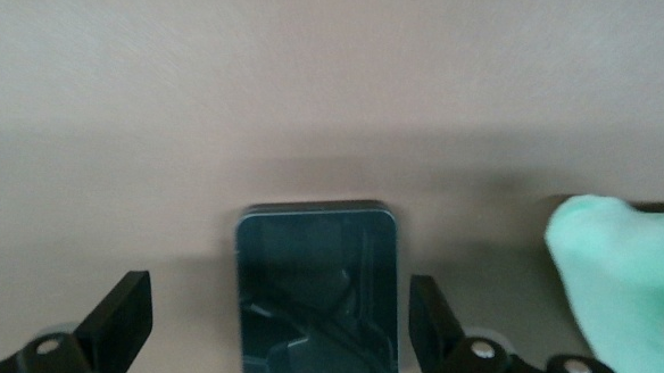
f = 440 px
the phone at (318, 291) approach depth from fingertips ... 3.4 cm
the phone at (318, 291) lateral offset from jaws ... right: 1.4 cm
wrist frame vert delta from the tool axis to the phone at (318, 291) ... down: 2.1 cm
